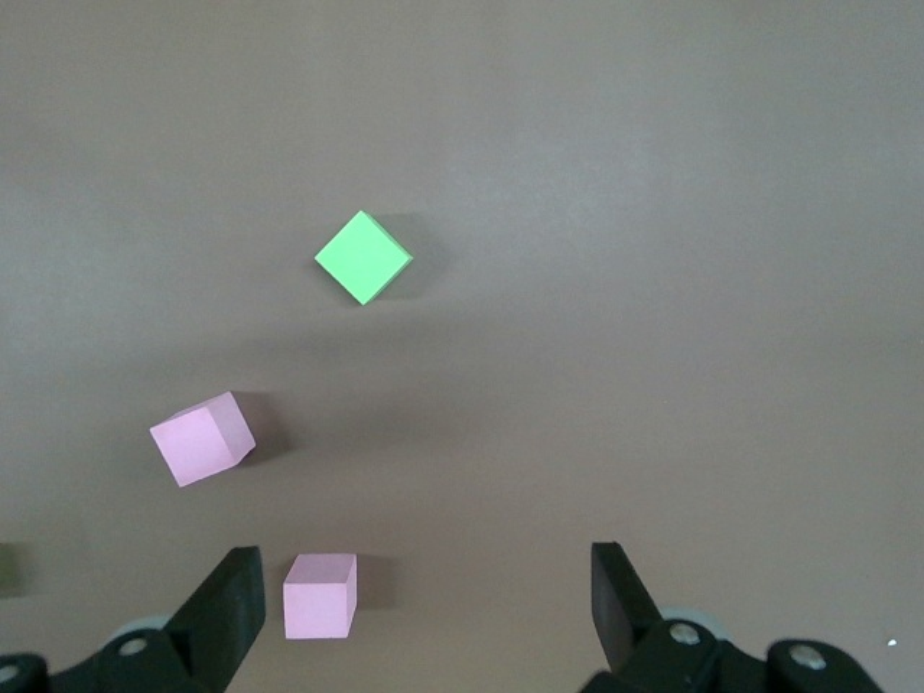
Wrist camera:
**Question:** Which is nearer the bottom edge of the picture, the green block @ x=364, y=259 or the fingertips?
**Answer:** The fingertips are nearer the bottom of the picture than the green block @ x=364, y=259.

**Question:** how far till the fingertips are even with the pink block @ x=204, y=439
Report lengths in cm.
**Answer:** In the pointing direction, the distance still to close between the jaws and the pink block @ x=204, y=439 is 35 cm.

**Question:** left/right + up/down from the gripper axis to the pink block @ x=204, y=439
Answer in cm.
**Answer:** The alignment correction needed for the pink block @ x=204, y=439 in the gripper frame is 23 cm to the left and 7 cm down.

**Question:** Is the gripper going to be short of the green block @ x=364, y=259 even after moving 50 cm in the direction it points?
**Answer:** No.

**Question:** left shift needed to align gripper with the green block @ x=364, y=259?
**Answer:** Yes.

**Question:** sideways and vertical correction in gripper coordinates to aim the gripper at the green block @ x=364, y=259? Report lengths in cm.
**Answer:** To line the gripper up with the green block @ x=364, y=259 in its own frame, it should move 8 cm to the left and 10 cm up.

